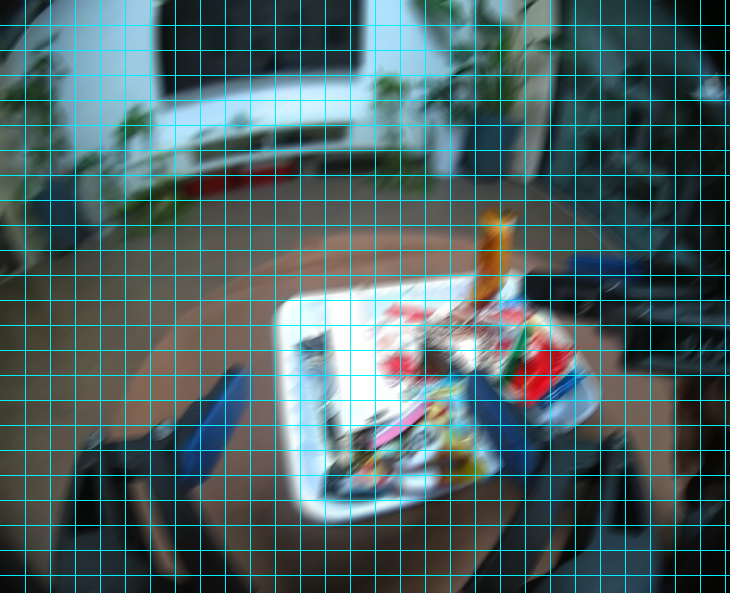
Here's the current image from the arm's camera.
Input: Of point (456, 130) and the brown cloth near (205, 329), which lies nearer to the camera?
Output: The brown cloth near (205, 329)
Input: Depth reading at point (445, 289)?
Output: 0.29 m
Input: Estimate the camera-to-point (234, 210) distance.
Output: 1.50 m
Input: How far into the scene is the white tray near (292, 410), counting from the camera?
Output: 0.18 m
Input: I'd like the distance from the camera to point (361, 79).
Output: 1.55 m
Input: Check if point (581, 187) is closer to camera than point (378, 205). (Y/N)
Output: N
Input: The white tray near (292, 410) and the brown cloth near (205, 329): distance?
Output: 0.15 m
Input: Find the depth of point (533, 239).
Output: 1.40 m
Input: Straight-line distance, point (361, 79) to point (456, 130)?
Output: 0.76 m
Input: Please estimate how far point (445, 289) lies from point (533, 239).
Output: 1.50 m
